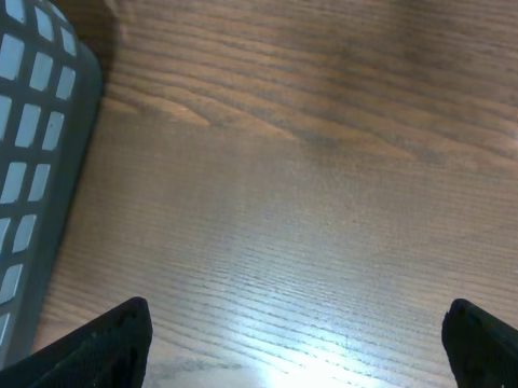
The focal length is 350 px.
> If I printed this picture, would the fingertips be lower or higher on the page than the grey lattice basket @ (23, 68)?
The fingertips are lower in the picture.
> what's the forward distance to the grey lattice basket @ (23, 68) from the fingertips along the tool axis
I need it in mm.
Counting only the direction the gripper points, the grey lattice basket @ (23, 68) is ahead of the jaw tips by 139 mm.
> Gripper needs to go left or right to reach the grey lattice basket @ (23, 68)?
With respect to the fingers, the grey lattice basket @ (23, 68) is located on the left.
